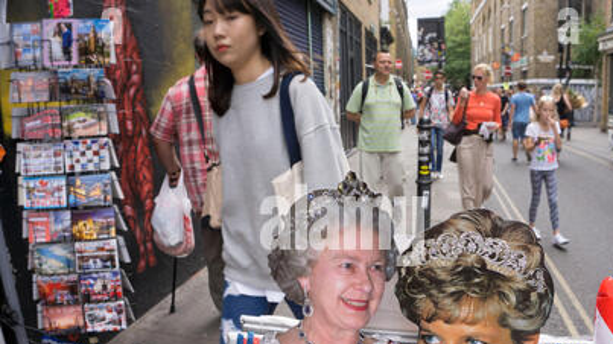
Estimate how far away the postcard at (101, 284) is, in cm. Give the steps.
Edge pixels: (79, 286), (122, 286)
Physical span ~ 23.7 cm
Span in pixels = 122 - 79 = 43 px
Focal length ~ 590 px
Depth = focal length * physical span / span in pixels = 590 * 23.7 / 43 = 325.2 cm
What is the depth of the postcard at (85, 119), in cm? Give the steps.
Edge pixels: (62, 121), (108, 122)
Physical span ~ 24.2 cm
Span in pixels = sqrt((108 - 62)**2 + (122 - 121)**2) = 46 px
Depth = focal length * physical span / span in pixels = 590 * 24.2 / 46 = 310.4 cm
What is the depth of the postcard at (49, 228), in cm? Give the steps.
Edge pixels: (22, 226), (71, 226)
Physical span ~ 25.6 cm
Span in pixels = 71 - 22 = 49 px
Depth = focal length * physical span / span in pixels = 590 * 25.6 / 49 = 308.2 cm
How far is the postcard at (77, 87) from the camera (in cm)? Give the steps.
Edge pixels: (56, 77), (104, 77)
Physical span ~ 25.0 cm
Span in pixels = 104 - 56 = 48 px
Depth = focal length * physical span / span in pixels = 590 * 25.0 / 48 = 307.3 cm
